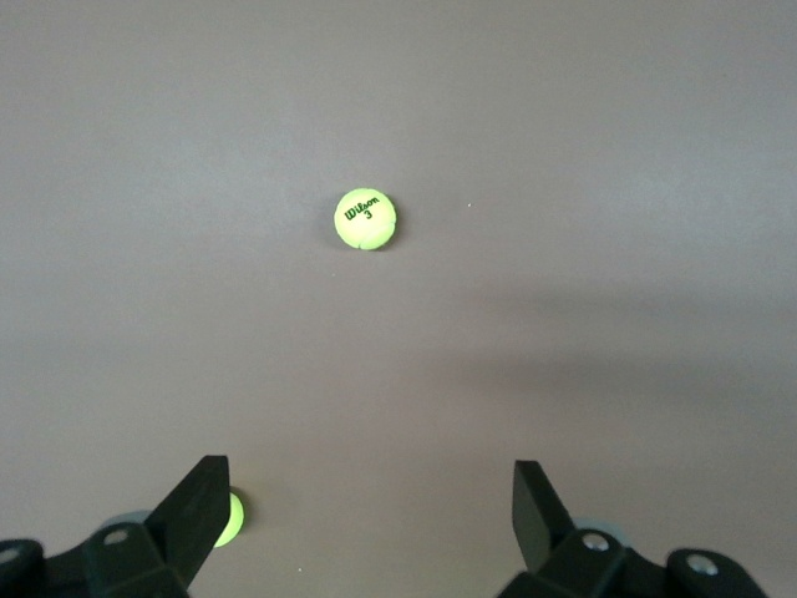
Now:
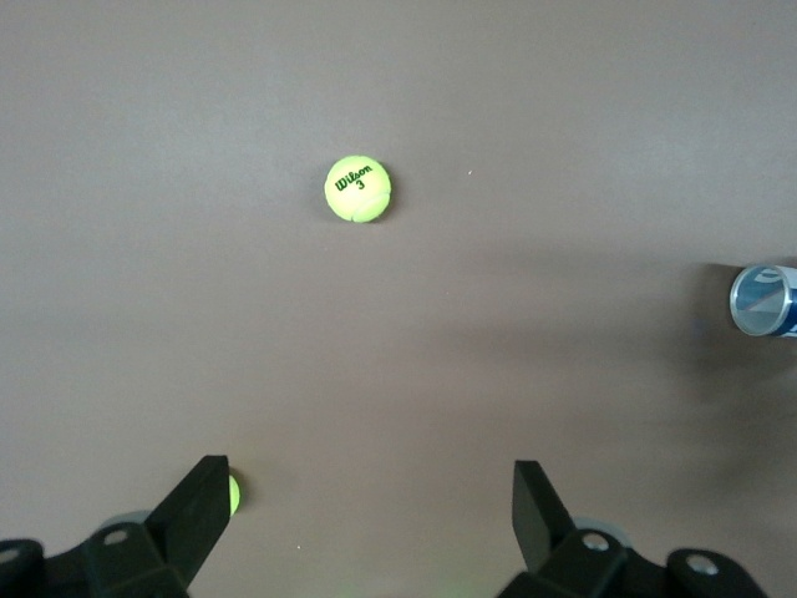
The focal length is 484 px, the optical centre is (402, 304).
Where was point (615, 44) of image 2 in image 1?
[601, 90]
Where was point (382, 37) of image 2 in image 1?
[389, 82]
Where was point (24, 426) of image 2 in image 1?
[33, 445]
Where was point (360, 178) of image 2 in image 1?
[368, 209]
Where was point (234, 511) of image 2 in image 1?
[237, 529]
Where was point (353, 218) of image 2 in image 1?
[360, 246]
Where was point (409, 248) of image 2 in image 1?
[412, 274]
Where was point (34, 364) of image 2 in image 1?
[47, 384]
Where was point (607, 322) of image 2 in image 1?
[599, 345]
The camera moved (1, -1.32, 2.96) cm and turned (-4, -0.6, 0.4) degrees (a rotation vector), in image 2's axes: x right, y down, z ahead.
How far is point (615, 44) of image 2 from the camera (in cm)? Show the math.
Match in image 1: (601, 90)
Lens distortion: small
With the camera's turn undone = (601, 90) rotated by (4, 0.6, -0.4) degrees = (612, 46)
Parallax in x = 612 - 615 = -3 px, too small to triangulate
Depth ≈ 50.2 cm
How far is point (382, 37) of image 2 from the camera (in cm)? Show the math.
Match in image 1: (389, 82)
Lens distortion: small
With the camera's turn undone = (389, 82) rotated by (4, 0.6, -0.4) degrees = (392, 40)
Parallax in x = 392 - 382 = 10 px
Pixels from centre = 392 - 402 = -10 px
Depth = (focal length * move right - pixels from centre * move ahead) / parallax = (484 * 1 - (-10) * 2.96) / 10 = (484 - (-29.6)) / 10 = 513.6 / 10 = 51.4 cm
